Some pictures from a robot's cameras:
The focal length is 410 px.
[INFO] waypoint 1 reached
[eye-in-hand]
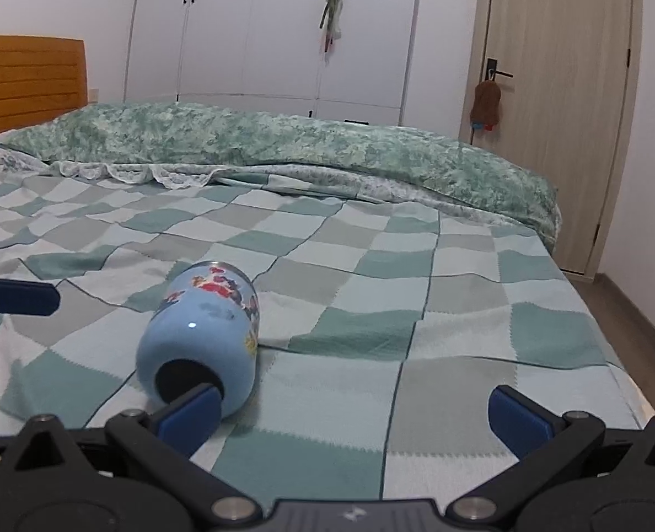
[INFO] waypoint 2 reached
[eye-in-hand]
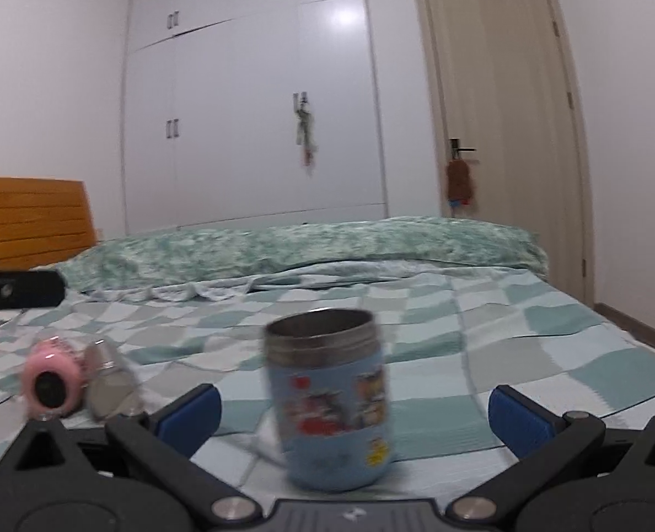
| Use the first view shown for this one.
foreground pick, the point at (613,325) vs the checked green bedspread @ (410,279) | checked green bedspread @ (410,279) |
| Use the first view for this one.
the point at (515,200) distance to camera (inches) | 34.4 |
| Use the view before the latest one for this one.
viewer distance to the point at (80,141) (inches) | 43.5 |
